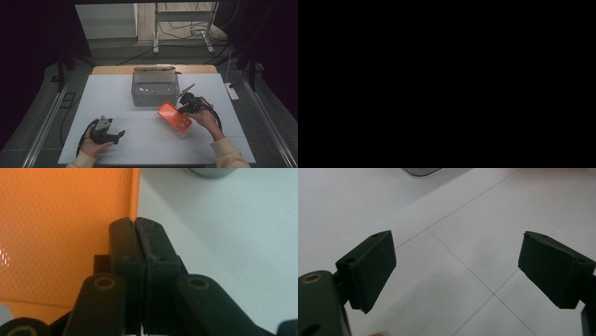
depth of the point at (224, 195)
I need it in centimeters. Estimated at 17.6 cm.
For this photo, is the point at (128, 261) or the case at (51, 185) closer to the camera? The point at (128, 261) is closer to the camera.
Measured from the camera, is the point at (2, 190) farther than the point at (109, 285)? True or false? True
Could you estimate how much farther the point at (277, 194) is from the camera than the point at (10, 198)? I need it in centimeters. by 8.7 cm
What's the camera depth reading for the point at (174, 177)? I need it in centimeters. About 17.2 cm.
